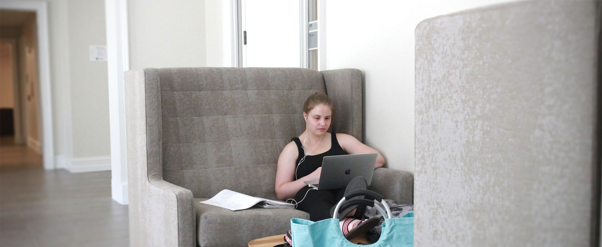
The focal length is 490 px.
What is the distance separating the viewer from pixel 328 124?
7.70 feet

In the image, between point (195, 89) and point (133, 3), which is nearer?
point (195, 89)

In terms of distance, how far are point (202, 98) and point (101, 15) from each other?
4119 mm

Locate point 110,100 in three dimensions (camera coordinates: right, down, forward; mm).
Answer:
(-1657, -203, 4230)

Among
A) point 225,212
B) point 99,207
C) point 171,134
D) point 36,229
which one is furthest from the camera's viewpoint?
point 99,207

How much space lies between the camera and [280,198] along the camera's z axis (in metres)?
2.29

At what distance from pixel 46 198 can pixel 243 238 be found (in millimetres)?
3032

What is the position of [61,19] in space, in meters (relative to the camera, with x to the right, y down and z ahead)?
(-2.90, -1.26, 5.88)

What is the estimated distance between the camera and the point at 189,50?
14.7 feet

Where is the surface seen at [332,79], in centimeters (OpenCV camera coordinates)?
(17, -24, 262)

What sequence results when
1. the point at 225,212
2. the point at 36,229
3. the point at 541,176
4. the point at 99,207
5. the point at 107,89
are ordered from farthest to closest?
the point at 107,89, the point at 99,207, the point at 36,229, the point at 225,212, the point at 541,176

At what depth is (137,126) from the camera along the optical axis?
7.22 feet

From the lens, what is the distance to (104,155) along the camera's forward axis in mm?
5980

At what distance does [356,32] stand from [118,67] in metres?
2.34

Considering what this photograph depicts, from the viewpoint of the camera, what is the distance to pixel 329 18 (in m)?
2.87

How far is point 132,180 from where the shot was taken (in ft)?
7.57

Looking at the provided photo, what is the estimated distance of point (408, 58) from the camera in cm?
229

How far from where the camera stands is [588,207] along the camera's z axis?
802mm

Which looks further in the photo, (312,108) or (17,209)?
(17,209)

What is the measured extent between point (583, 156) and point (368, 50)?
1831 millimetres

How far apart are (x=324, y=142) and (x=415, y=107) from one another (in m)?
1.38

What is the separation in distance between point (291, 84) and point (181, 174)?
2.43 ft

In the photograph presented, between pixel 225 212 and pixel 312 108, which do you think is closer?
pixel 225 212
